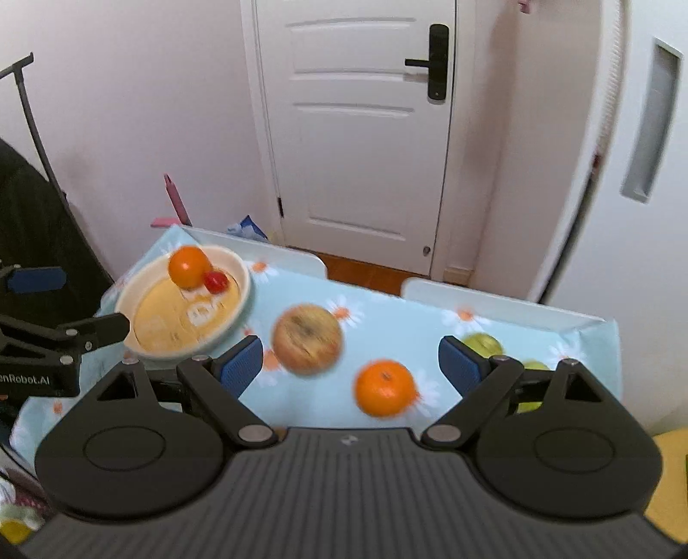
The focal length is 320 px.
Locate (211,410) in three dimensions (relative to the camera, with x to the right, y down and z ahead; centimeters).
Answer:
(-3.1, 3.3, 6.3)

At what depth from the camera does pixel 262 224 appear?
1.545 m

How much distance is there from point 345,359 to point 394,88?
3.280 ft

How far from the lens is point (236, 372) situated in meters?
0.106

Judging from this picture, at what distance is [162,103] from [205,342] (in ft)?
2.892

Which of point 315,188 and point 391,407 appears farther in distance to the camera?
point 315,188

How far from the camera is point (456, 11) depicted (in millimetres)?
746

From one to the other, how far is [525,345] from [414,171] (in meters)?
0.975

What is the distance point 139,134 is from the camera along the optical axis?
761 mm

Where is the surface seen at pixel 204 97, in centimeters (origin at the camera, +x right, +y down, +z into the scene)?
(-51.7, -59.9, 96.1)

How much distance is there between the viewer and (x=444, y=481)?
4.3 cm

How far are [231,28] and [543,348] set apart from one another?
1374mm

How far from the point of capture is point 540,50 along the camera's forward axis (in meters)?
0.416

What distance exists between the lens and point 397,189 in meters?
1.273

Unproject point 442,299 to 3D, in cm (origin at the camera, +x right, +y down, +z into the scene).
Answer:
(11.5, 4.3, 37.6)

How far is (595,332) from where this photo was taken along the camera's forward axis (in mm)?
294

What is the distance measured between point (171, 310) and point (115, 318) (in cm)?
25.5

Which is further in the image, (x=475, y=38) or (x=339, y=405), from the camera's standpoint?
(x=475, y=38)

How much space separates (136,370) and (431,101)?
1149 millimetres

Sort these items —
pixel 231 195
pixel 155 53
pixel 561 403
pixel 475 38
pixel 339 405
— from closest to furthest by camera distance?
pixel 561 403 → pixel 339 405 → pixel 155 53 → pixel 475 38 → pixel 231 195

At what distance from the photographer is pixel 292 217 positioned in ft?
5.170

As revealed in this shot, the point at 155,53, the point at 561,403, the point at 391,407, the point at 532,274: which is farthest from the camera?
the point at 155,53

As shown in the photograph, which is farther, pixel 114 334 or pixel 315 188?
pixel 315 188
